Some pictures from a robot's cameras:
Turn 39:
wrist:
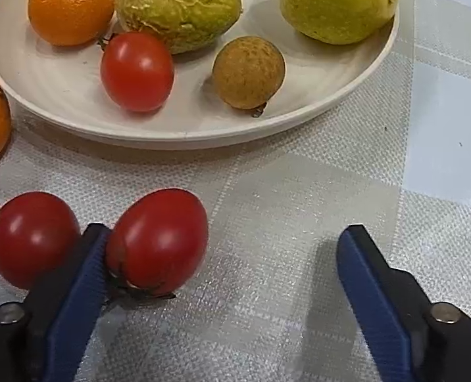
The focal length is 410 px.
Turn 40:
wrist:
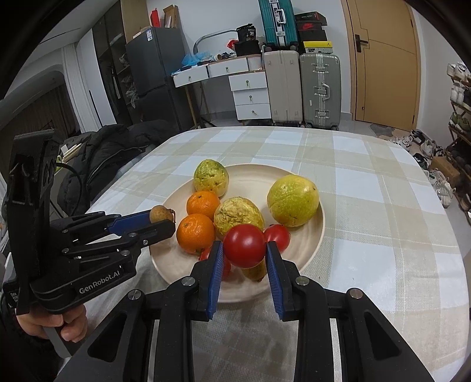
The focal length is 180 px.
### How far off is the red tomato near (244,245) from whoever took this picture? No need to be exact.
That's 113 mm.

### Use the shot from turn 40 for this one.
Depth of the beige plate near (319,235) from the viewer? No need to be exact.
Close to 159 mm.

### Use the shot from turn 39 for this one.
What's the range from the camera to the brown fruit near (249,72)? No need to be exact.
Its depth is about 140 mm.

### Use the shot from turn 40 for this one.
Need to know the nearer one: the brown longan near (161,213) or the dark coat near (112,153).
Looks like the brown longan.

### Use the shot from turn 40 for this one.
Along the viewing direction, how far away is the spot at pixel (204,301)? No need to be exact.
Maybe 68 mm.

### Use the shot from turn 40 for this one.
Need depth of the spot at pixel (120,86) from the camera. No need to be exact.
Around 2085 mm.

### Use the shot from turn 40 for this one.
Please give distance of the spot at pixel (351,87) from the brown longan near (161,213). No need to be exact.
It's about 3071 mm.

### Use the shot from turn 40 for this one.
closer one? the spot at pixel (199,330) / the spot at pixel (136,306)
The spot at pixel (136,306), by the look of it.

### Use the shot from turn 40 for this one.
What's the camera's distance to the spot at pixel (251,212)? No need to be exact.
175 mm from the camera.

